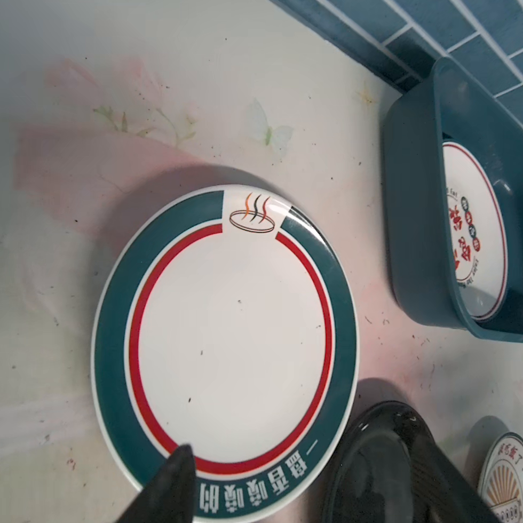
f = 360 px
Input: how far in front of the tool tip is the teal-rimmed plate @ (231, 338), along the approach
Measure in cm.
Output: 12 cm.
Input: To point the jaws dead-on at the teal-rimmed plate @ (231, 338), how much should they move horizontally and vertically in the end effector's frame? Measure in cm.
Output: 4 cm left and 6 cm down.
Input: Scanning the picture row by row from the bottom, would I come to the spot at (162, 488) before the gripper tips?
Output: Yes.
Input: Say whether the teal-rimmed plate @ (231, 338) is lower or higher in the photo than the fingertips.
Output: Higher.
